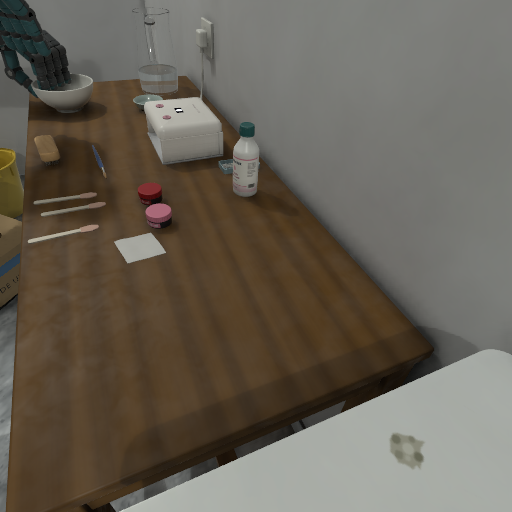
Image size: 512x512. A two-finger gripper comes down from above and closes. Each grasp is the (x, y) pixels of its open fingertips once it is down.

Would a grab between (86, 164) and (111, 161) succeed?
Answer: Yes

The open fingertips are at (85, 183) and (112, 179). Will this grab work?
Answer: No

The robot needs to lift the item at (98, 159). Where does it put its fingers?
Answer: [[91, 163], [107, 161]]

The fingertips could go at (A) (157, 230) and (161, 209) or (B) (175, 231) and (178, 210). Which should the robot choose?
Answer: A

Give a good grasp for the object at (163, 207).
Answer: [[140, 222], [178, 217]]

